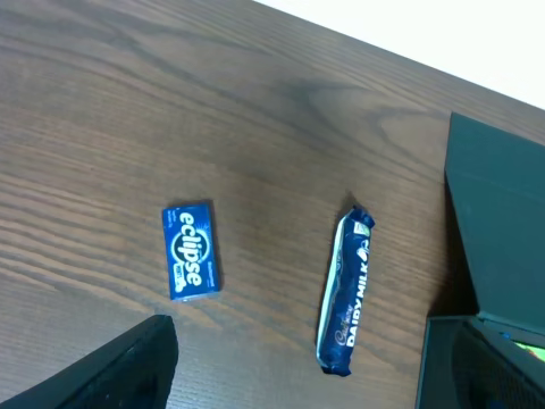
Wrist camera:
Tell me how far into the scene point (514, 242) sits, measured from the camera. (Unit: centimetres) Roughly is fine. 34 centimetres
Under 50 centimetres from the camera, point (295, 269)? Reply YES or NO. YES
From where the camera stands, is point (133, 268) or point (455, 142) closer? Point (133, 268)
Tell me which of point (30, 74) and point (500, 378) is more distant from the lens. Point (30, 74)
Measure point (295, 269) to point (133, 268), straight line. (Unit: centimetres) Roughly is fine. 14 centimetres
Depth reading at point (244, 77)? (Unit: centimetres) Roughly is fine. 39 centimetres
